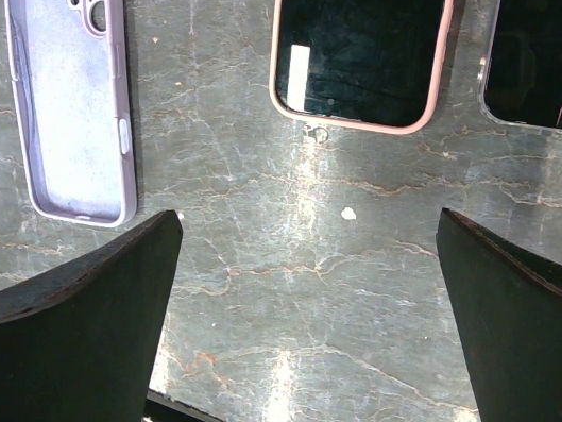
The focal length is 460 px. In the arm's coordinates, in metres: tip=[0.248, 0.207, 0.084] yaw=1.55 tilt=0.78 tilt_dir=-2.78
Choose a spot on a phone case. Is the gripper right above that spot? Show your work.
Phone case: pixel (66, 55)
Going straight down, the gripper lands at: (363, 179)
Offset right in the image: about -0.173 m
Offset up in the image: about 0.062 m
Image right, in the arm's axes = (cos(yaw), sin(yaw)) = (cos(1.55), sin(1.55)) = (0.021, 1.000)
Image up, in the arm's axes = (-sin(yaw), cos(yaw)) = (-1.000, 0.021)
Move = offset right * image right + offset up * image up = -0.173 * (0.021, 1.000) + 0.062 * (-1.000, 0.021) = (-0.066, -0.172) m
Target = tip + move = (0.248, 0.207) + (-0.066, -0.172) = (0.182, 0.035) m
Distance to move = sqrt((-0.066)^2 + (-0.172)^2) = 0.184 m
Lined up (within 0.02 m)? 0.184 >= 0.02, so no
